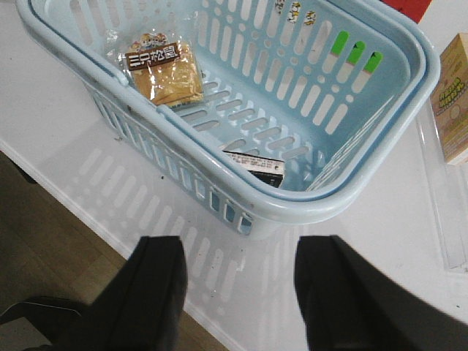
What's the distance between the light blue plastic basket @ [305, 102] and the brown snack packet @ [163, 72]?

17.3 cm.

